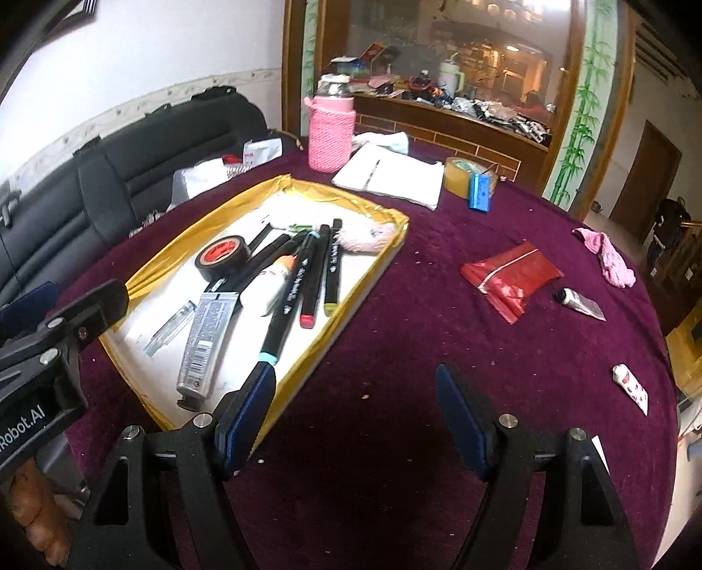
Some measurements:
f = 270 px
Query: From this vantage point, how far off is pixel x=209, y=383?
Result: Its depth is about 16.8 cm.
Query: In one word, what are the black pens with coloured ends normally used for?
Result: Writing
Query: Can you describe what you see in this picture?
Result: A black gripper reaches over a table covered in dark purple cloth, with a yellow-edged box of markers, tape and tubes on the left and a few small items scattered on the right.
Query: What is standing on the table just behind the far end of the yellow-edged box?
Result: A pink bottle
